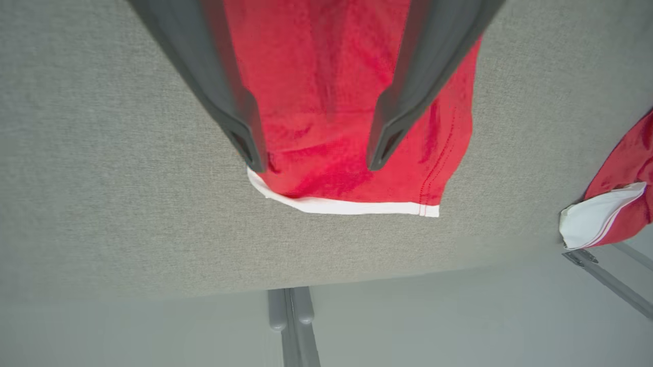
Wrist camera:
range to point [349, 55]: 176 mm
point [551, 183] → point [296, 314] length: 560 mm
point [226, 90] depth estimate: 72 mm
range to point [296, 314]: 603 mm
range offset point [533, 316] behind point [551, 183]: 340 mm
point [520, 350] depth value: 581 mm
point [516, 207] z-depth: 332 mm
